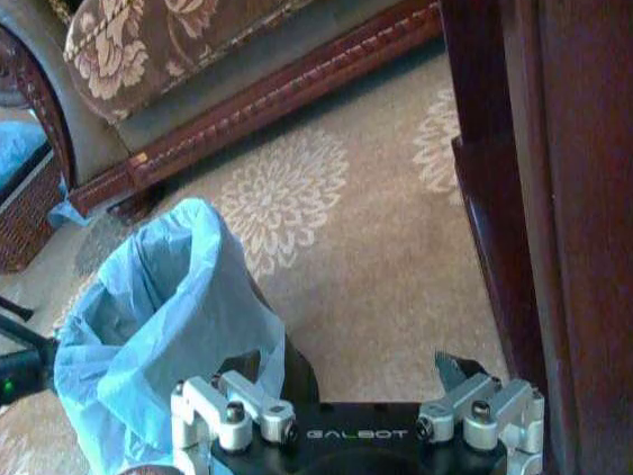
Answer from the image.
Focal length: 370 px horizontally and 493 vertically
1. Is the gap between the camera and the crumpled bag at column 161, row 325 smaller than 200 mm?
No.
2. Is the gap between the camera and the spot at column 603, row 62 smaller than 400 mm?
Yes.
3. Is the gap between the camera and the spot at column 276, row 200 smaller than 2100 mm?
Yes.
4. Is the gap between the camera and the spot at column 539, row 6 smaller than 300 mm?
Yes.
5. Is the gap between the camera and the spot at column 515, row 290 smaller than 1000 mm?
Yes.
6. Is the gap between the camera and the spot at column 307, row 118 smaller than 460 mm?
No.
